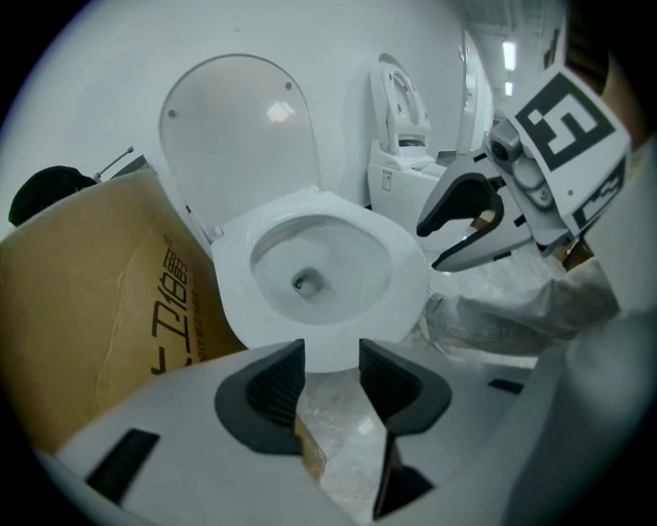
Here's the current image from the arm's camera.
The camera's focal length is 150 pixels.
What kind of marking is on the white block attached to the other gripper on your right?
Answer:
A black-and-white square fiducial-style pattern
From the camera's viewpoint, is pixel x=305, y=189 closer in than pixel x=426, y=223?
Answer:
no
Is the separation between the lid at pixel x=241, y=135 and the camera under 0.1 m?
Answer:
no
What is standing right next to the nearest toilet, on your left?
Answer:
A big brown cardboard box
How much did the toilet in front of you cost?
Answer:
I can't tell the toilet's price from this photo.
